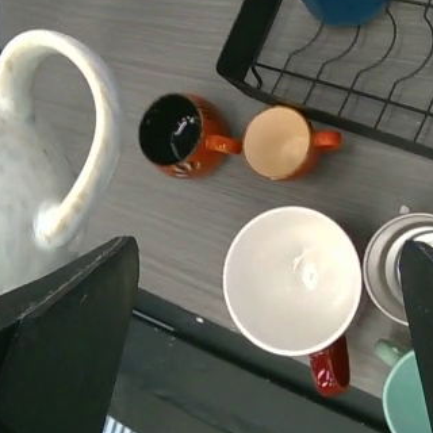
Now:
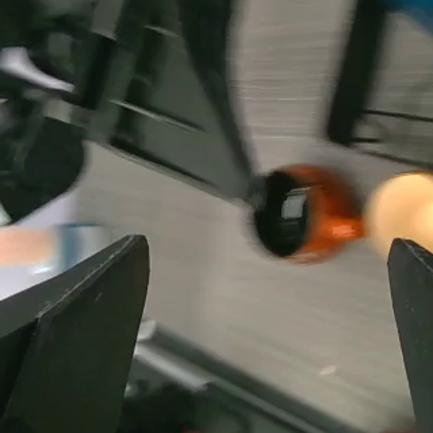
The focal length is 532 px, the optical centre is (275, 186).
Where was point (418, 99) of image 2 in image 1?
[293, 61]
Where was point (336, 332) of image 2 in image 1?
[198, 239]
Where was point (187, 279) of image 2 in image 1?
hidden
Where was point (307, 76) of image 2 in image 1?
[207, 29]
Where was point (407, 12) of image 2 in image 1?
out of view
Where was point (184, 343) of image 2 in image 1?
hidden
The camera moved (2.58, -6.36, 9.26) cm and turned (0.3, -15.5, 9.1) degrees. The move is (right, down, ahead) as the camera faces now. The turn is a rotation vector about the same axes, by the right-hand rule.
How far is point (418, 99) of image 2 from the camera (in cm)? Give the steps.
In image 1: (293, 61)
Lens distortion: small
Corrected for the turn = (293, 61) rotated by (-0.3, 15.5, -9.1) degrees = (420, 46)
Shift in y = 46 − 99 = -53 px
Pixels from centre = 46 − 186 = -140 px
Depth = (focal length × move down − pixels from centre × move ahead) ÷ shift = (532 × (-6.36) − (-140) × 9.26) ÷ (-53) = (-3383.52 − (-1296.4)) ÷ (-53) = -2087.12 ÷ (-53) = 39.4 cm
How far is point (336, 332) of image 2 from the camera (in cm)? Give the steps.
In image 1: (198, 239)
Lens distortion: small
Corrected for the turn = (198, 239) rotated by (-0.3, 15.5, -9.1) degrees = (352, 242)
Shift in y = 242 − 332 = -90 px
Pixels from centre = 242 − 186 = 56 px
Depth = (focal length × move down − pixels from centre × move ahead) ÷ shift = (532 × (-6.36) − 56 × 9.26) ÷ (-90) = (-3383.52 − 518.56) ÷ (-90) = -3902.08 ÷ (-90) = 43.4 cm
